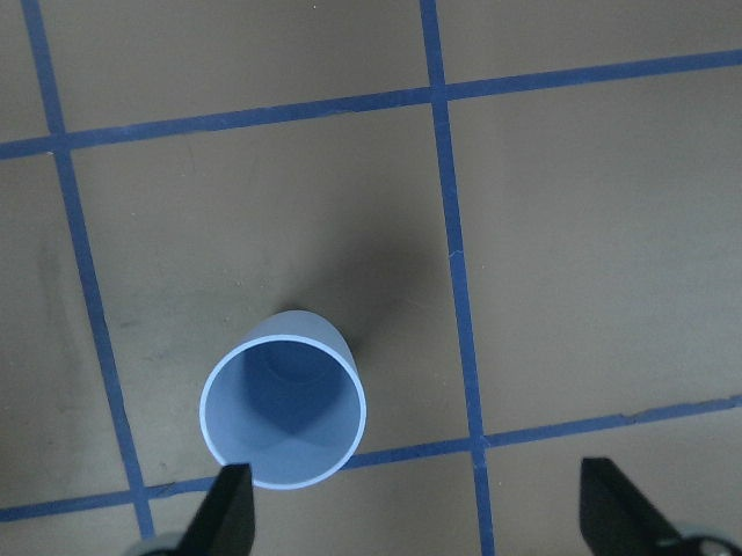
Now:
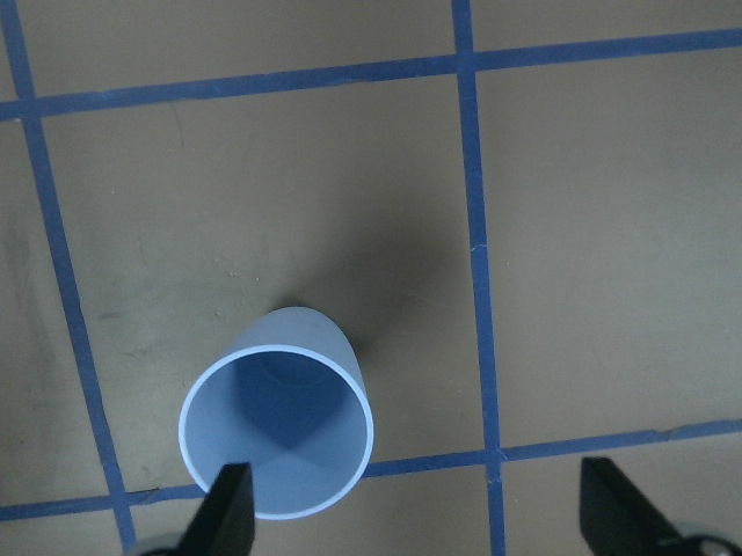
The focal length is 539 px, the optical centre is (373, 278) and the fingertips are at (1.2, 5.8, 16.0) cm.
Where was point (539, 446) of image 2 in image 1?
[519, 432]
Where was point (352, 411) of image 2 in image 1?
[348, 400]
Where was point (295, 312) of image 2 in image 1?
[295, 313]
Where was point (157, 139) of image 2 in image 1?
[171, 167]
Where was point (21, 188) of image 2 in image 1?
[52, 212]
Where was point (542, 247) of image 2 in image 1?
[512, 252]
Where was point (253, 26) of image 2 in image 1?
[253, 67]
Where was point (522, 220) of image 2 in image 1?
[493, 229]
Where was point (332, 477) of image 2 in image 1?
[331, 453]
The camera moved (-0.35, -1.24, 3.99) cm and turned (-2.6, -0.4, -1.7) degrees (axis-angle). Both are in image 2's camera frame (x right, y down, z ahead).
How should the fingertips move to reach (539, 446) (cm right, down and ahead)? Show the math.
Match in image 1: (519, 432)
Lens distortion: small
Without the rotation = (519, 432) rotated by (2.6, 0.4, 1.7) degrees = (517, 410)
Shift in y = 410 - 446 = -36 px
Pixels from centre = 410 - 278 = 132 px
Depth = (focal length * move down - pixels from centre * move ahead) / shift = (539 * (-1.24) - 132 * 3.99) / (-36) = (-668.36 - 526.68) / (-36) = -1195.04 / (-36) = 33.2 cm
Right of the camera = (x - centre x) * depth / focal length = (539 - 373) * 33.2 / 539 = 10.2 cm
Down from the camera = (y - centre y) * depth / focal length = (446 - 278) * 33.2 / 539 = 10.3 cm
Offset = (right, down, depth) - fingertips = (10.2, 10.3, 33.2) - (1.2, 5.8, 16.0) = (9.0, 4.5, 17.2) cm
If I closed now, would that point be between the fingertips? no
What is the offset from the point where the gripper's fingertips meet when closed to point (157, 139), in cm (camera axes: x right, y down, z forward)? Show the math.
Match in image 1: (171, 167)
Lens distortion: small
Without the rotation = (171, 167) rotated by (2.6, 0.4, 1.7) degrees = (177, 136)
Shift in x = 177 - 157 = 20 px
Pixels from centre = 177 - 373 = -196 px
Depth = (focal length * move right - pixels from centre * move ahead) / shift = (539 * (-0.35) - (-196) * 3.99) / 20 = (-188.65 - (-782.04)) / 20 = 593.39 / 20 = 29.7 cm
Right of the camera = (x - centre x) * depth / focal length = (157 - 373) * 29.7 / 539 = -11.9 cm
Down from the camera = (y - centre y) * depth / focal length = (139 - 278) * 29.7 / 539 = -7.7 cm
Offset = (right, down, depth) - fingertips = (-11.9, -7.7, 29.7) - (1.2, 5.8, 16.0) = (-13.1, -13.5, 13.7) cm
If I closed now, would that point be between the fingertips? no
